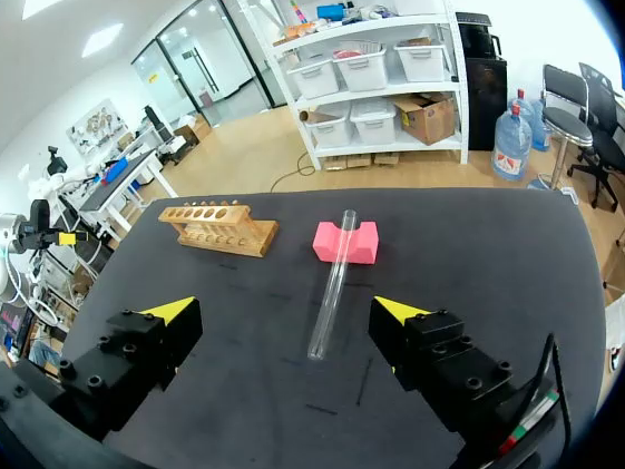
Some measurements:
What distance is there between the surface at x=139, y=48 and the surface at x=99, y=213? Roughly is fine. 427 cm or so.
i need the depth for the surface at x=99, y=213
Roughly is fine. It's 114 cm away.
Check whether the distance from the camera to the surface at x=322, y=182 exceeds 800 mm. yes
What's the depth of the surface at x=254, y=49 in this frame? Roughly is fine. It's 257 cm away.
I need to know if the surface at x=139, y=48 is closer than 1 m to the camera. no
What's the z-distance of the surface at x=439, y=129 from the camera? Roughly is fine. That's 126 cm.
